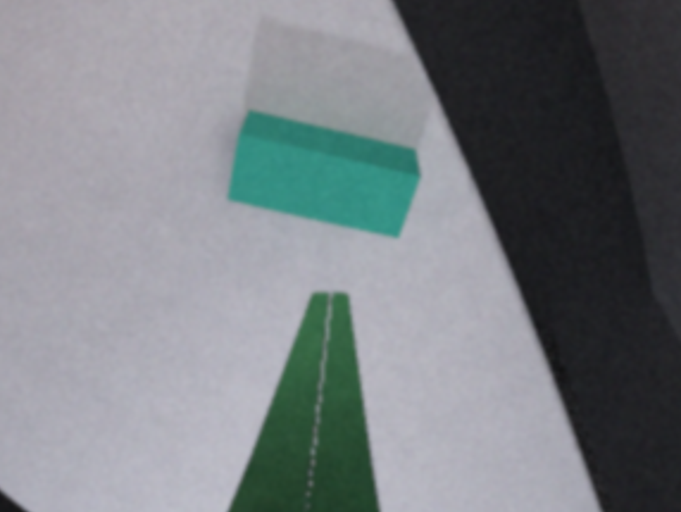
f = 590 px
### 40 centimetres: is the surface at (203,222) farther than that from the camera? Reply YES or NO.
NO

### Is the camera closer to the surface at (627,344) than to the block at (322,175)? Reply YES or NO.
NO

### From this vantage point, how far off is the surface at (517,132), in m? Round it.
about 1.14 metres

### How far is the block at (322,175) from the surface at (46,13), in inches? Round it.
about 6 inches

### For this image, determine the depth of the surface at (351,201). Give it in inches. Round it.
about 10 inches

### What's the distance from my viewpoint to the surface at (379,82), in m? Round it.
about 0.25 metres

